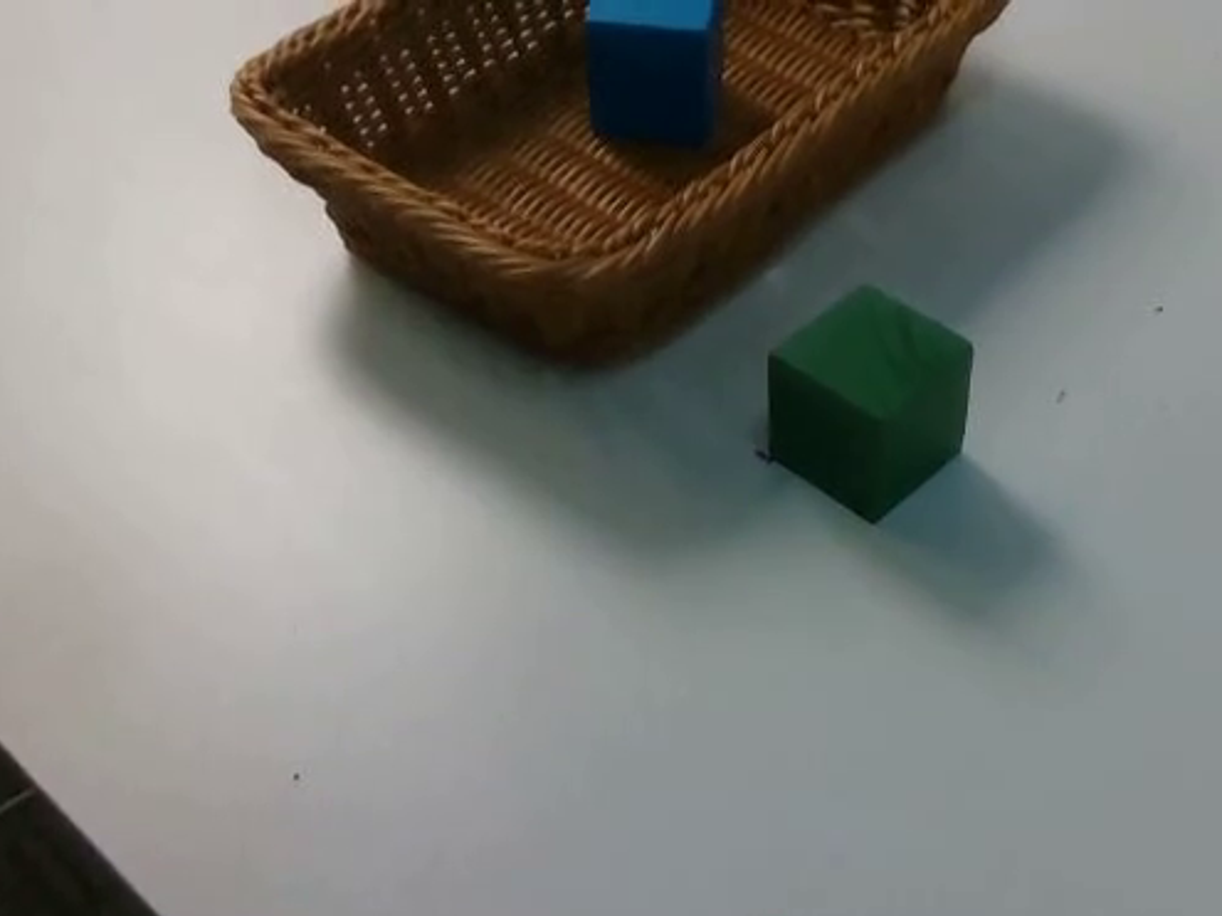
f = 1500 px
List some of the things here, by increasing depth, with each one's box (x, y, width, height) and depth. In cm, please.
- green cube: [768, 286, 205, 235]; 48.4 cm
- blue cube: [588, 0, 135, 148]; 60.7 cm
- brown wicker basket: [232, 0, 775, 360]; 63.7 cm

